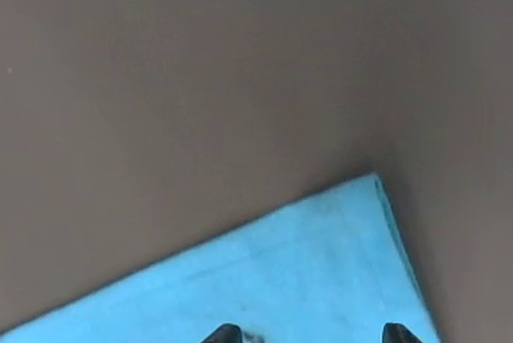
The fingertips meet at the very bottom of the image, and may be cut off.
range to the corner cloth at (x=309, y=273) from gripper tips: 6cm
